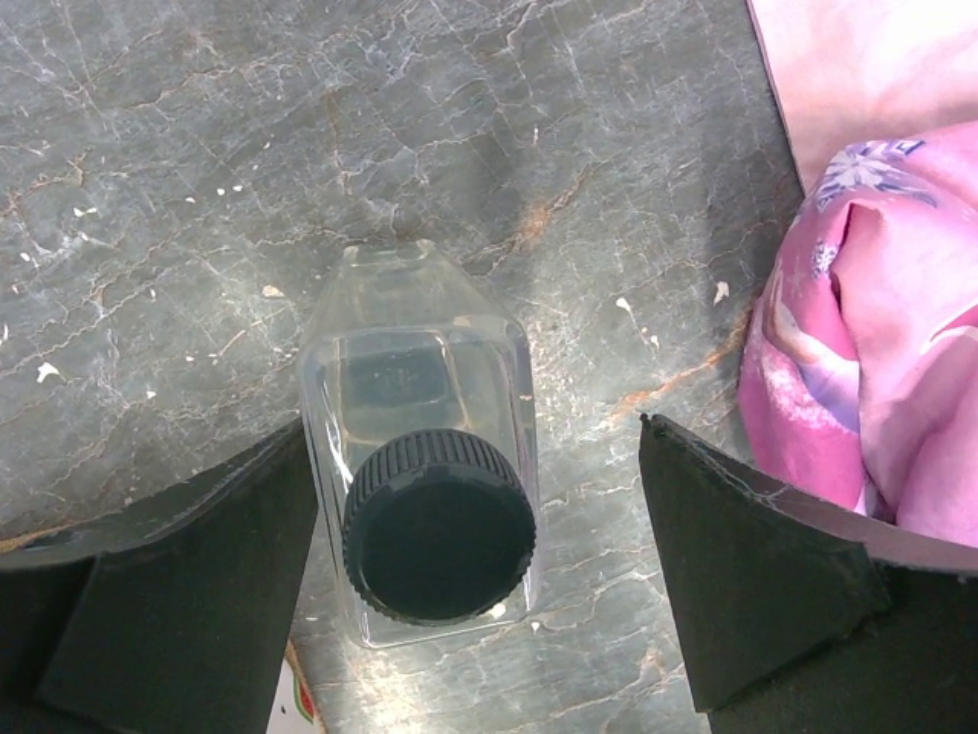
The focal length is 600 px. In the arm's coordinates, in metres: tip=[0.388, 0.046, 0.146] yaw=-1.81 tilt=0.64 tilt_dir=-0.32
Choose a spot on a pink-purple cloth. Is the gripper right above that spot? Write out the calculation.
Pink-purple cloth: pixel (858, 396)
Where the gripper would land: (481, 436)
Offset right in the image ~ 0.157 m
Offset up in the image ~ -0.017 m (measured parallel to the ground, though from here the point appears above the landing spot)
Image right, in the arm's axes = (cos(yaw), sin(yaw)) = (cos(-1.81), sin(-1.81)) = (-0.237, -0.972)
Image up, in the arm's axes = (-sin(yaw), cos(yaw)) = (0.972, -0.237)
Move = offset right * image right + offset up * image up = 0.157 * (-0.237, -0.972) + (-0.017) * (0.972, -0.237) = (-0.054, -0.149) m
Goal = tip + move = (0.388, 0.046) + (-0.054, -0.149) = (0.334, -0.103) m
Length of the move = sqrt((-0.054)**2 + (-0.149)**2) = 0.158 m
Lined up (within 0.02 m)? 0.158 >= 0.02, so no
